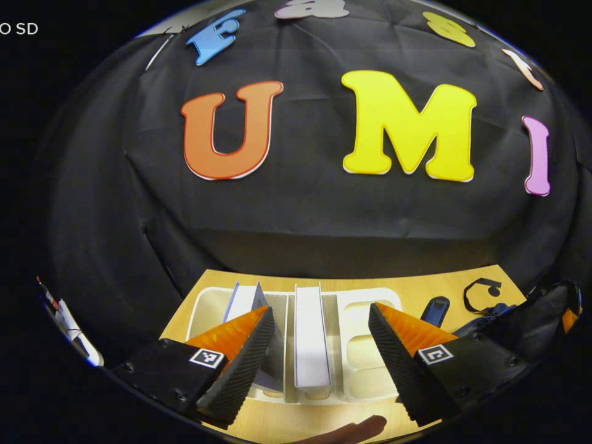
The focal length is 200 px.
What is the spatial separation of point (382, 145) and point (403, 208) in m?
0.181

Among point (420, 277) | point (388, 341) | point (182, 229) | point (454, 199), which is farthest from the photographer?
point (182, 229)

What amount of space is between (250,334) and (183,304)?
53.8 centimetres

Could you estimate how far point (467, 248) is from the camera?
0.410 m

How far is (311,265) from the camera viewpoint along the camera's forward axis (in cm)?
54.8

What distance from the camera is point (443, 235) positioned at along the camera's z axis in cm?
41.6

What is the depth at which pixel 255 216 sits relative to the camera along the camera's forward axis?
508mm

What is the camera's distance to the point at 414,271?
0.502 metres

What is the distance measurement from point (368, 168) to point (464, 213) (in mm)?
300

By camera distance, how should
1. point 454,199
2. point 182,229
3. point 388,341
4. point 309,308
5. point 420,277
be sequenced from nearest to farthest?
point 388,341 → point 309,308 → point 454,199 → point 420,277 → point 182,229

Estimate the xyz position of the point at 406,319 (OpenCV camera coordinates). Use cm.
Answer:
(7.0, 7.4, 9.7)

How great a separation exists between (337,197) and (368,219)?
0.099m

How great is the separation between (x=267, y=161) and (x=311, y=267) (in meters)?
0.349

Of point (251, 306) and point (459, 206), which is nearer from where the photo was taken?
point (251, 306)

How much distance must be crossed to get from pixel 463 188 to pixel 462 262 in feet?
0.961

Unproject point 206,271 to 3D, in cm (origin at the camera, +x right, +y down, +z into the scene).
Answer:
(-32.9, 19.9, 63.7)

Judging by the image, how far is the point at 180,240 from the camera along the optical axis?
2.046 feet

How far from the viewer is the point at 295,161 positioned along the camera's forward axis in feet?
1.433

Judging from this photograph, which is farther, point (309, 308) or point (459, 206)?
point (459, 206)

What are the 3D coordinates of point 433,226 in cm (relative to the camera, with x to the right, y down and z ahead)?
(35.6, 1.3, 41.6)

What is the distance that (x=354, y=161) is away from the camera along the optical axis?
16.02 inches

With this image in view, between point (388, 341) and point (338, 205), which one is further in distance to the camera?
point (338, 205)

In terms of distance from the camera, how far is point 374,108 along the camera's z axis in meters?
0.338
